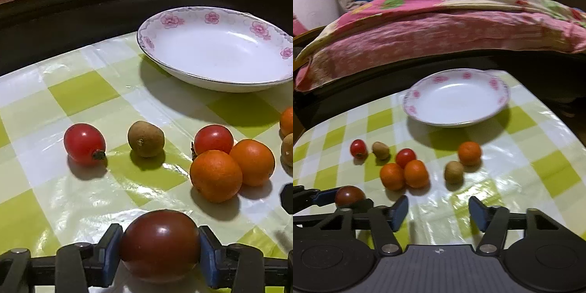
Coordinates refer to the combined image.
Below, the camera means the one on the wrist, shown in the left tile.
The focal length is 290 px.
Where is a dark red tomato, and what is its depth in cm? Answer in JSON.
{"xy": [160, 246], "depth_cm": 12.0}
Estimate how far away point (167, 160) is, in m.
0.22
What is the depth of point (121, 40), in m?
0.33
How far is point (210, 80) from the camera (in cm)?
23.1
